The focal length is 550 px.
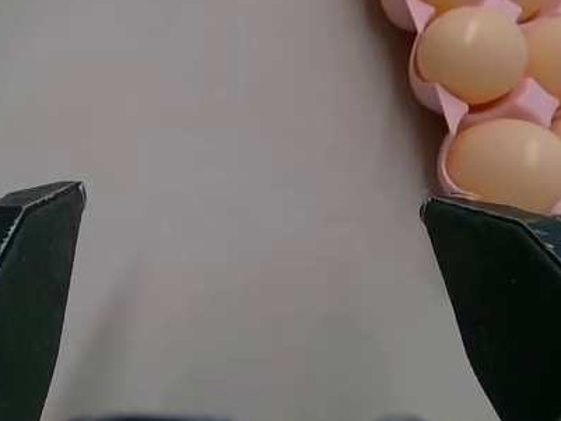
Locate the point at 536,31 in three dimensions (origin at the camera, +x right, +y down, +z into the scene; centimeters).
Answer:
(11.2, -7.9, 24.8)

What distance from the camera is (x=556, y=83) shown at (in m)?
0.24

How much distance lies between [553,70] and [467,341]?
0.19m

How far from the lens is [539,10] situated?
0.879 ft

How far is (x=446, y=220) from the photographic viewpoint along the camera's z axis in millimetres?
97

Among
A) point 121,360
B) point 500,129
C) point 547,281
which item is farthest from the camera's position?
point 500,129

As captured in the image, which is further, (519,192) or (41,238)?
(519,192)

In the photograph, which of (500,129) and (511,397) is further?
(500,129)

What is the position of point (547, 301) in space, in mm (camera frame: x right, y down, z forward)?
(33, 11, 73)

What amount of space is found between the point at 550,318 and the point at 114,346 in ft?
0.46

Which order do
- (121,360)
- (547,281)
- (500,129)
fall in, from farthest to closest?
1. (500,129)
2. (121,360)
3. (547,281)

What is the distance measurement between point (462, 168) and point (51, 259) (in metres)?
0.18

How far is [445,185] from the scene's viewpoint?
23.0 centimetres

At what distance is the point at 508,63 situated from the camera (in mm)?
223

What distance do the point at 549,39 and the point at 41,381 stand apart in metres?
0.24

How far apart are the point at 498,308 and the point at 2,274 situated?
2.68 inches

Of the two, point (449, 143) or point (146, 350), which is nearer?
point (146, 350)

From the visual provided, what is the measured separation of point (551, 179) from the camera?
21.2 centimetres

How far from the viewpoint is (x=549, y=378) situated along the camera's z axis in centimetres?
7.5

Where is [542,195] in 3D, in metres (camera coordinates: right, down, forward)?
(0.095, -0.006, 0.213)

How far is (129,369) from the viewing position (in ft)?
0.58

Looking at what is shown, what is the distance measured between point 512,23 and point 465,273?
17.0 cm

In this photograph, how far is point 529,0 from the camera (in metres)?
0.26
